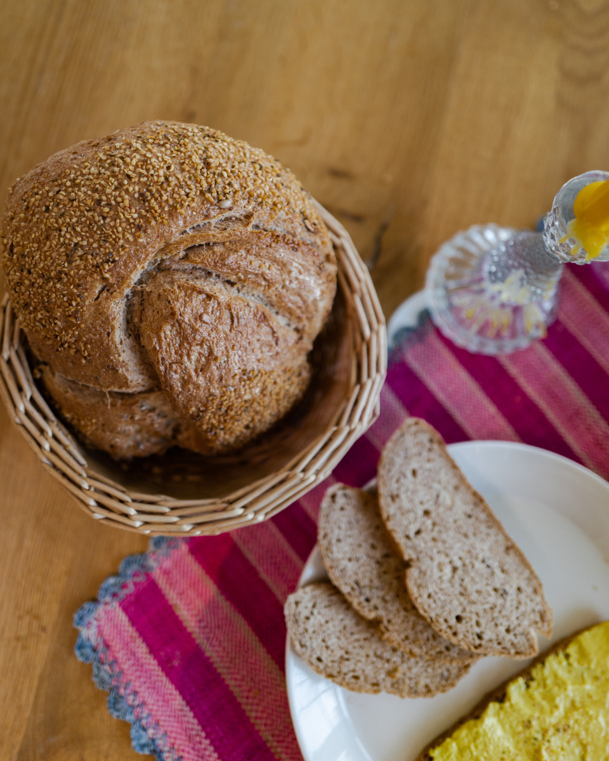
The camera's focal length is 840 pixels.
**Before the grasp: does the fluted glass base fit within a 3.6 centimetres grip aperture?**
No.

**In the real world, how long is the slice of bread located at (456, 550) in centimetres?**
14.1 centimetres.

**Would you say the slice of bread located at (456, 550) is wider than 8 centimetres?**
No.

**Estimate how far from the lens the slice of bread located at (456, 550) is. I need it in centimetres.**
46.8 centimetres.

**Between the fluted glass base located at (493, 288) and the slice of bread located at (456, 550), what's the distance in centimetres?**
14.9 centimetres.

